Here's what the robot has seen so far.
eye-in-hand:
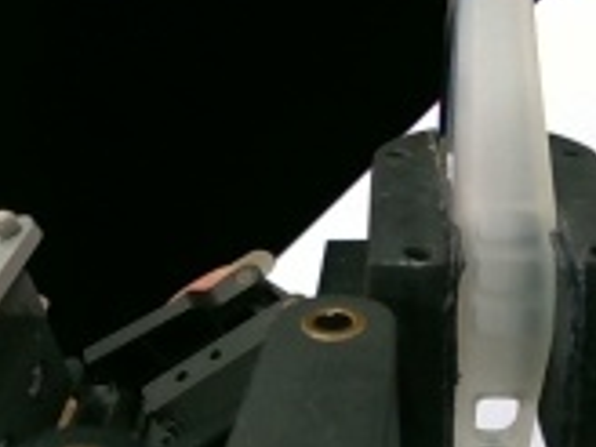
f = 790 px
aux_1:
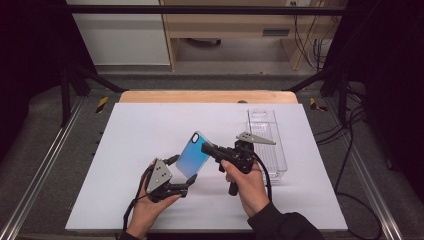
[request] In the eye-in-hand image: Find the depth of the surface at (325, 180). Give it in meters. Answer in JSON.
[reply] {"estimate_m": 1.329}
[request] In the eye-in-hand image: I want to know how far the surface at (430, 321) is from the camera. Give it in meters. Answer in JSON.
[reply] {"estimate_m": 0.079}
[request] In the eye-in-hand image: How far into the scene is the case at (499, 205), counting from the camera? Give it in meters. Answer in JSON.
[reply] {"estimate_m": 0.085}
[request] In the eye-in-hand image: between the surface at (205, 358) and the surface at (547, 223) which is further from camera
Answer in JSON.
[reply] {"estimate": "surface at (205, 358)"}
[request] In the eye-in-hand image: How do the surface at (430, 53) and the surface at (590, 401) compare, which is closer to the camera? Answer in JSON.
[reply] {"estimate": "surface at (590, 401)"}
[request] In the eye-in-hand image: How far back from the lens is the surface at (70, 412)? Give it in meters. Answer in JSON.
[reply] {"estimate_m": 0.218}
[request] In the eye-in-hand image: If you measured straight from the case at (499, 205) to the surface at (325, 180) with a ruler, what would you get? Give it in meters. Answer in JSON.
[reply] {"estimate_m": 1.246}
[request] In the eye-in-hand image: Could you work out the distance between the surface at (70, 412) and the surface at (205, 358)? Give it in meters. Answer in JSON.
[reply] {"estimate_m": 0.036}
